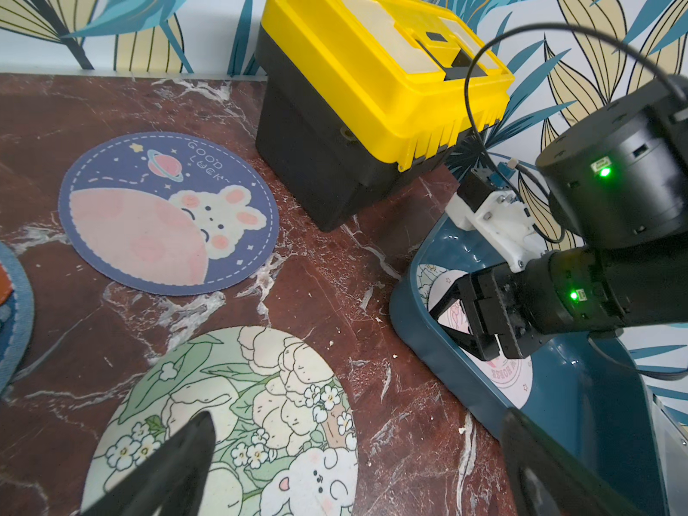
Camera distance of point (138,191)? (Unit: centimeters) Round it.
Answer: 27 centimeters
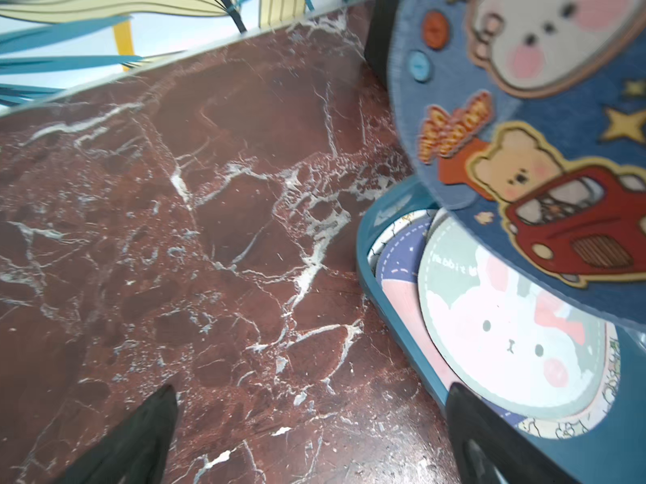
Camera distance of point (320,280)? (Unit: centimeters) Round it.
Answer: 27 centimeters
